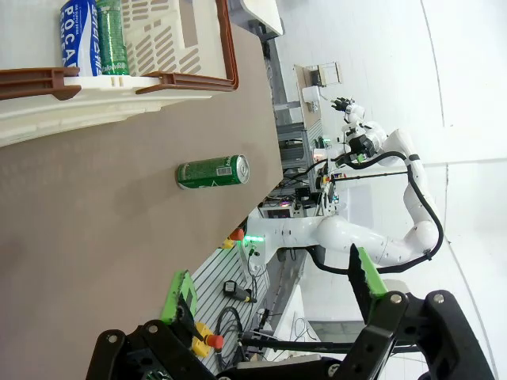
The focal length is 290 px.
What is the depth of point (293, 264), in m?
4.341
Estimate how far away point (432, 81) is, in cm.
336.6
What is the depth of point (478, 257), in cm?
313.8
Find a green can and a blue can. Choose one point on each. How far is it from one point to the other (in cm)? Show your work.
Green can: at (231, 169), depth ≈ 48.1 cm
Blue can: at (78, 16), depth ≈ 26.2 cm
Offset in the image plane ≈ 25.9 cm
Depth offset = 48.1 - 26.2 = 21.9 cm
Total distance = √(offset in the image plane² + depth offset²) = √(25.9² + 21.9²) = 33.9 cm
